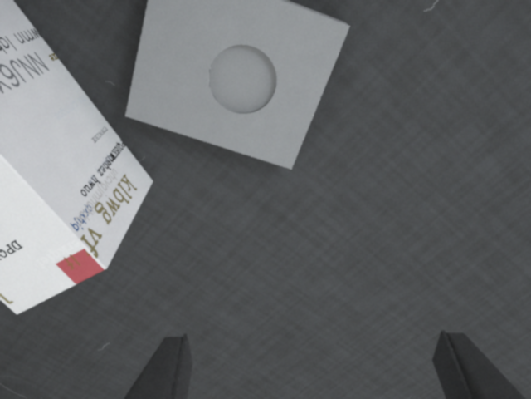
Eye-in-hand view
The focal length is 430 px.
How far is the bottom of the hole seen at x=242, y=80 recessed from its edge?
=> around 0.4 centimetres
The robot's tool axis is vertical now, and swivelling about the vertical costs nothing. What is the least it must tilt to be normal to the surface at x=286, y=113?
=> around 0°
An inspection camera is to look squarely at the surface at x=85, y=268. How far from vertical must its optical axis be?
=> around 0°
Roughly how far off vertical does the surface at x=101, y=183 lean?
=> around 0°
